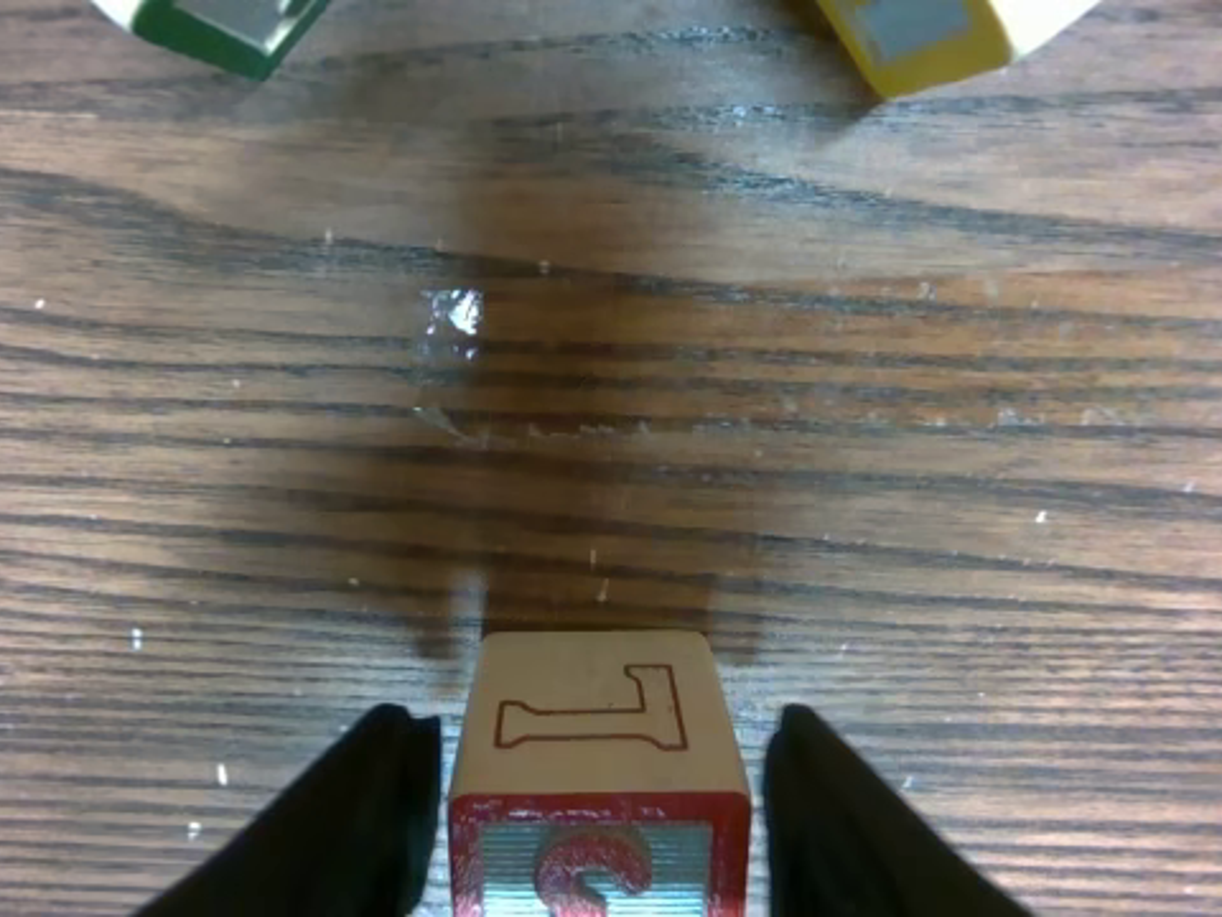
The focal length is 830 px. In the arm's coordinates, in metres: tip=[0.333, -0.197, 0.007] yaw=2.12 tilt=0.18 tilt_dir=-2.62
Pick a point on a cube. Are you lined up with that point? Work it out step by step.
Cube: pixel (602, 798)
Spot straight below the gripper: (564, 752)
Gap right in the picture ~ 0.003 m
Gap up in the picture ~ 0.007 m (as if seen from straight overhead; perspective puts the point's pixel below the landing spot)
Picture right, in the arm's axes = (cos(yaw), sin(yaw)) = (cos(2.12), sin(2.12)) = (-0.522, 0.853)
Picture up, in the arm's axes = (-sin(yaw), cos(yaw)) = (-0.853, -0.522)
Move = gap right * picture right + gap up * picture up = 0.003 * (-0.522, 0.853) + 0.007 * (-0.853, -0.522) = (-0.008, -0.001) m
Target = tip + move = (0.333, -0.197) + (-0.008, -0.001) = (0.325, -0.198) m
Distance to move = sqrt((-0.008)**2 + (-0.001)**2) = 0.008 m
Lined up (within 0.02 m)? 0.008 < 0.02, so yes
